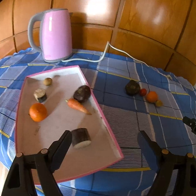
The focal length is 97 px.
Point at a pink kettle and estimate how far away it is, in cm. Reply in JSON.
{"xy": [56, 35], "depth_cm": 26.9}
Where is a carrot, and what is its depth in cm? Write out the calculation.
Location: (79, 106)
Opposite edges: (66, 100), (91, 114)
Apparent size = √((91 − 66)² + (114 − 100)²) = 29 px
Actual size ≈ 6.5 cm
Distance from the camera = focal length × actual size ÷ apparent size = 97 × 6.5 ÷ 29 = 21.7 cm
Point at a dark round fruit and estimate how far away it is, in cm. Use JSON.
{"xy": [82, 93], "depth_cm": 21.7}
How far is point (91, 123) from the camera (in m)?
0.203
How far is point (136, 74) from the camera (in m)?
0.397
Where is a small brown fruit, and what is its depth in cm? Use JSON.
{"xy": [48, 81], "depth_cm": 24.1}
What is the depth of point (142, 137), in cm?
9.6
